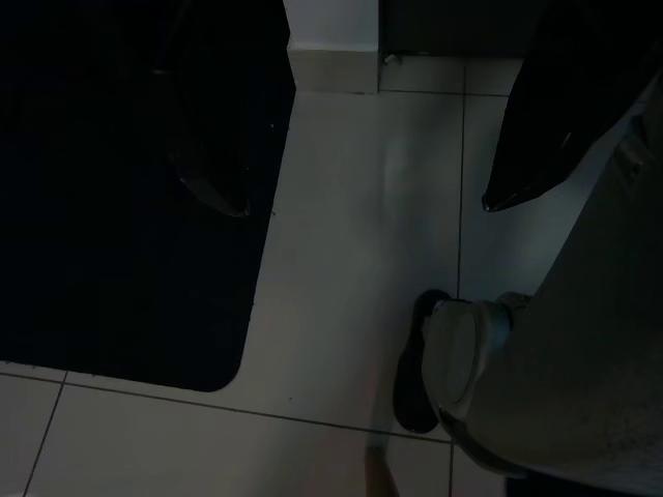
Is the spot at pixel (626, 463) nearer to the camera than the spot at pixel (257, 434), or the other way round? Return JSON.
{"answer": "spot at pixel (626, 463)"}
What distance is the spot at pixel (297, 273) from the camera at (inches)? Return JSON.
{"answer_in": 24.6}
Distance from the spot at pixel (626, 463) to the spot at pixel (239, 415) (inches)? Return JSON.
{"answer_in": 20.3}
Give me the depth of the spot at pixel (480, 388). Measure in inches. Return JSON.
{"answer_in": 9.4}
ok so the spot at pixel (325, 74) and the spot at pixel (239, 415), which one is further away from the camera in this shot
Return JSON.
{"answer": "spot at pixel (325, 74)"}
